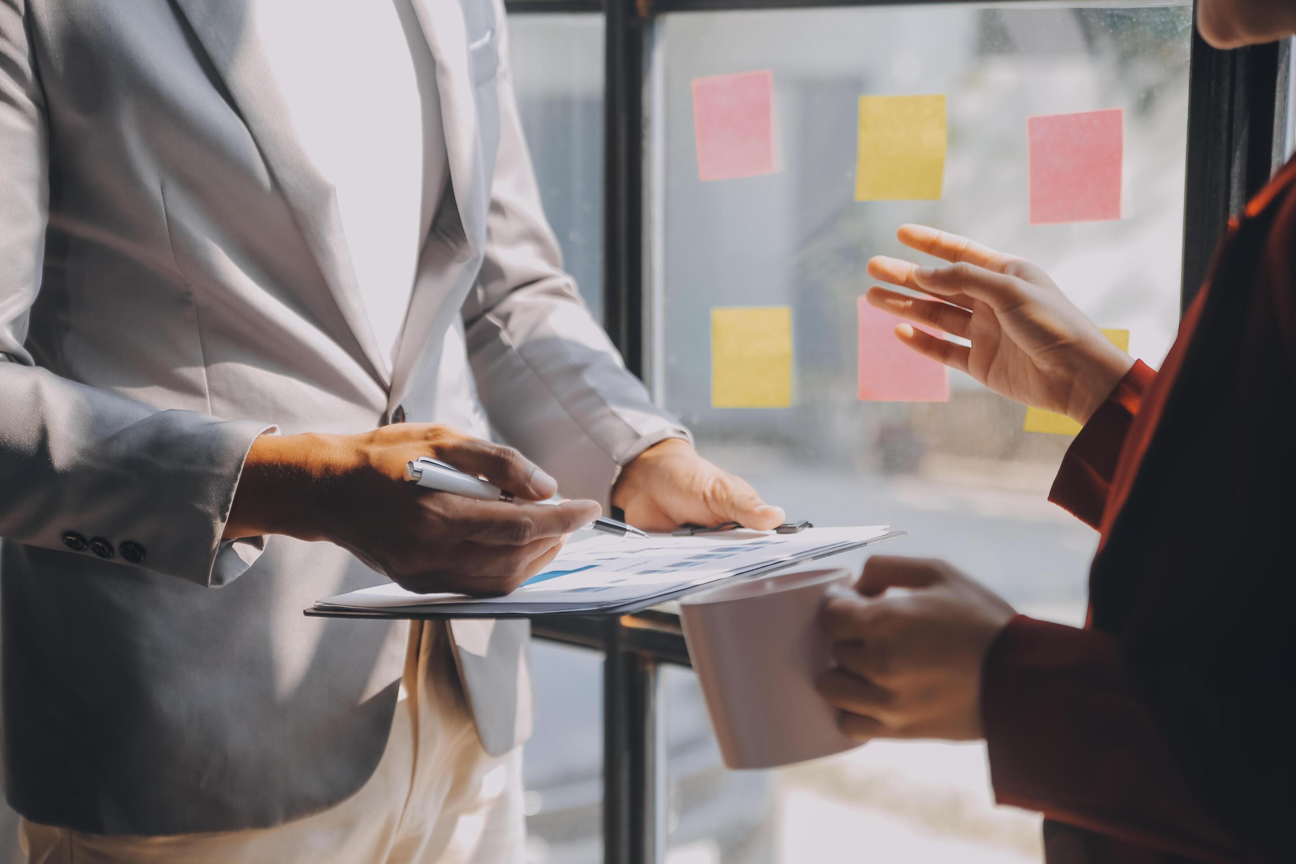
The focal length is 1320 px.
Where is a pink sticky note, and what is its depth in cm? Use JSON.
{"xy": [1076, 166], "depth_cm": 100.8}
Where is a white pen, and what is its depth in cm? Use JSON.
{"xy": [489, 493], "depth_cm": 66.3}
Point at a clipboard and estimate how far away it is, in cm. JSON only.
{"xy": [578, 609], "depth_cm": 57.7}
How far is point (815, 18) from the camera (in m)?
1.132
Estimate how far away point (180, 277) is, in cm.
72.3
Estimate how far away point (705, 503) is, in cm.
85.1
